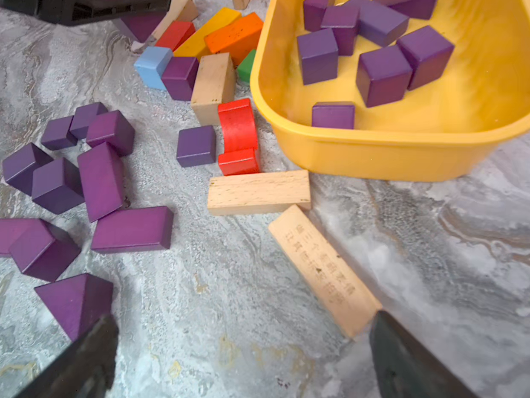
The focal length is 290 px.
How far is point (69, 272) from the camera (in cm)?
22.8
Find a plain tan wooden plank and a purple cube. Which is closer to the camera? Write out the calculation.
Plain tan wooden plank: at (345, 297), depth: about 16.2 cm
Purple cube: at (427, 50), depth: about 21.3 cm
Comparison: 16.2 < 21.3
Closer to the camera: plain tan wooden plank
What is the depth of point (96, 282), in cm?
19.7
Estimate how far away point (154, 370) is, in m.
0.179
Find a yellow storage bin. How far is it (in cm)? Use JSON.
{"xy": [424, 137], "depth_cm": 14.4}
